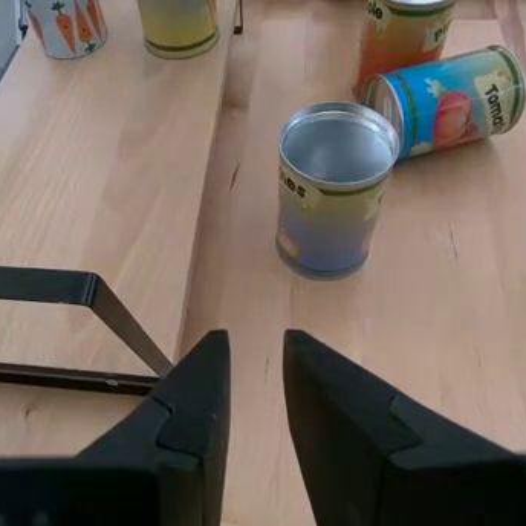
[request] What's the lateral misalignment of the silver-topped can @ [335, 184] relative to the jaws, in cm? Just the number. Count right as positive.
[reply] +5.4
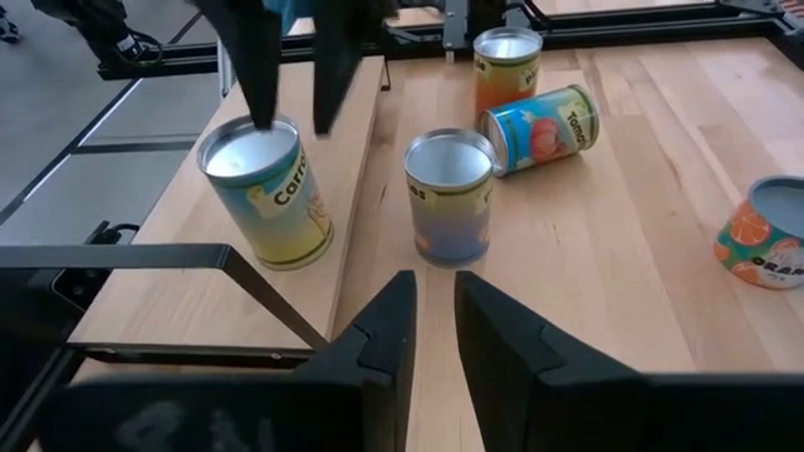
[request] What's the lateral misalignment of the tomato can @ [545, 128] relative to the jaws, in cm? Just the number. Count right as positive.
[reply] +12.4
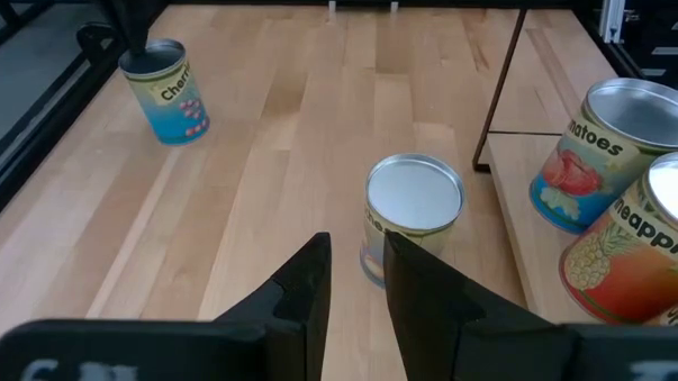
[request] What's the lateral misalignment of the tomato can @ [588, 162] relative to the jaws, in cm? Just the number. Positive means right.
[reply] +16.8
